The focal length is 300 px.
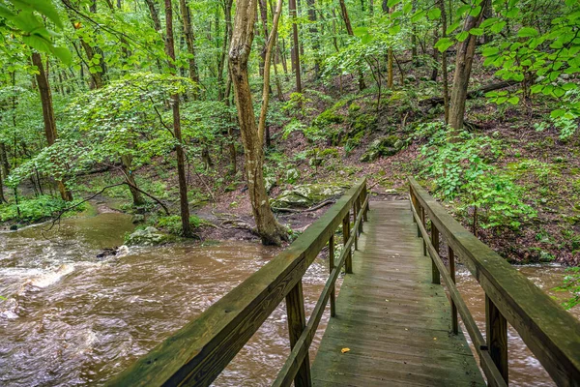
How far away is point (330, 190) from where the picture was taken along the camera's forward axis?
35.9 ft

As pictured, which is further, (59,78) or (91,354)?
(59,78)

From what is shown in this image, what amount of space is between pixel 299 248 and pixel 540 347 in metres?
1.35

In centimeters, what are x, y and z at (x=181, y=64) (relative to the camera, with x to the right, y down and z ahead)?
(-136, -161, 372)

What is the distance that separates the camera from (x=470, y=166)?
6301mm

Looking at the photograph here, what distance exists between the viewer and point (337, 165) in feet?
43.5

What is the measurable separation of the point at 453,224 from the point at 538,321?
171cm

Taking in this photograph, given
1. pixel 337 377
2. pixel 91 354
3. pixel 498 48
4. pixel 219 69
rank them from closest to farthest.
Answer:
1. pixel 337 377
2. pixel 498 48
3. pixel 91 354
4. pixel 219 69

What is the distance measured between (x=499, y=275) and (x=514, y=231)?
680 centimetres

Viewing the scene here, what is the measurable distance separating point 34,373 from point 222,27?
18064 millimetres

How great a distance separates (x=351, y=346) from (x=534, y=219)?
6743 millimetres

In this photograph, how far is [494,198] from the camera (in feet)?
19.9

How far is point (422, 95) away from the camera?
14.3 meters

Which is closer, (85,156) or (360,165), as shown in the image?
(85,156)

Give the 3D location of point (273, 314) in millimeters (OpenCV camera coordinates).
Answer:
(-307, 2202, 5402)

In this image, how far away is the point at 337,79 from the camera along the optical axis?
64.1ft

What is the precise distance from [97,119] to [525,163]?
36.9 feet

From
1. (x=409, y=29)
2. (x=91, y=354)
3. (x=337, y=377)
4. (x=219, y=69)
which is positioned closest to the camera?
(x=337, y=377)

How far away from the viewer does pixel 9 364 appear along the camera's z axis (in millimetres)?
4195

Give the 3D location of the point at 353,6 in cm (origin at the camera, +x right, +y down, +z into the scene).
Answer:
(412, -1217, 1936)

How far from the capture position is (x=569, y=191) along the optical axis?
24.7 ft

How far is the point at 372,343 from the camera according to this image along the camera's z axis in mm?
2721

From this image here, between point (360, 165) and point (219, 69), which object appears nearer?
point (360, 165)
